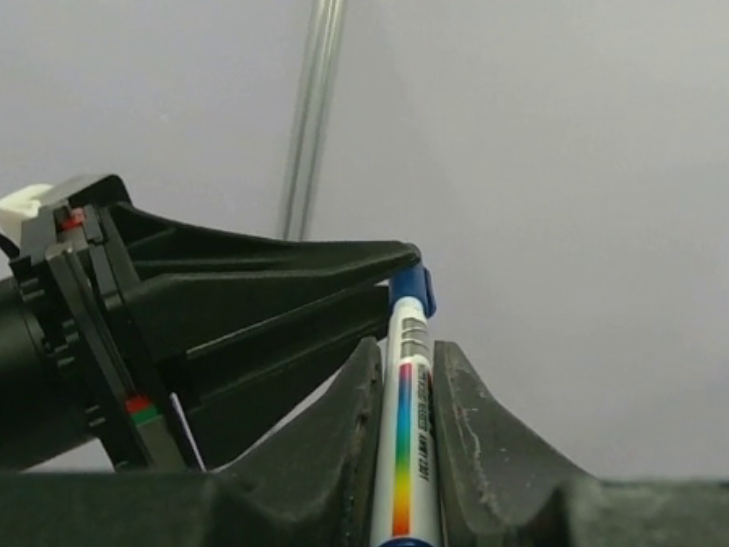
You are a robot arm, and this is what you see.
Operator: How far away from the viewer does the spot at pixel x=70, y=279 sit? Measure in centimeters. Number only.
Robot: 18.0
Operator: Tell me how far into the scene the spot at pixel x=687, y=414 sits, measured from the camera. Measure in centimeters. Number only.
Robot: 66.2
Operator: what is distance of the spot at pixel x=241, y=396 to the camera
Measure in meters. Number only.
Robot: 0.204
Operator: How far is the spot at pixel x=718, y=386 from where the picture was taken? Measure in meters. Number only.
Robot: 0.650
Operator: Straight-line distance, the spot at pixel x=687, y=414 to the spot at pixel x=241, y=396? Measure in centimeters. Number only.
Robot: 58.6
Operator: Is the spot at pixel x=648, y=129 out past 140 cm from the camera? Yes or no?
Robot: No
